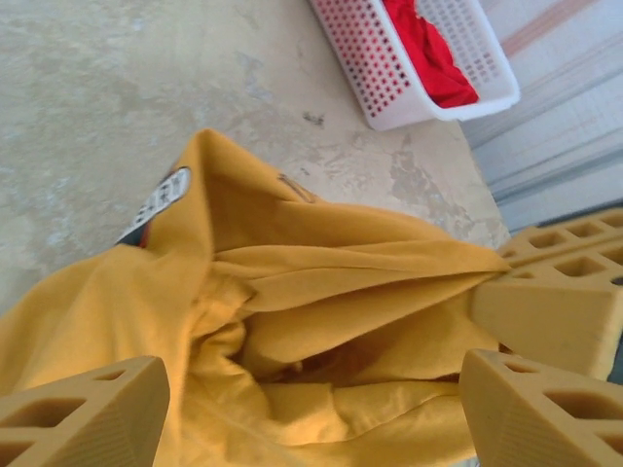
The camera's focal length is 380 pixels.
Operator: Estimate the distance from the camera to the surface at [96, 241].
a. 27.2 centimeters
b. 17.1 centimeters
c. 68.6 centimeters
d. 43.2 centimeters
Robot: a.
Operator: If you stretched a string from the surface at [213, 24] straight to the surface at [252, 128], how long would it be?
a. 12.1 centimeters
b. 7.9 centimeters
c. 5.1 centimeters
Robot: a.
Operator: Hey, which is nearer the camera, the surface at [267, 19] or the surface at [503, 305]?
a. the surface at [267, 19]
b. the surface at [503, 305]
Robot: b.
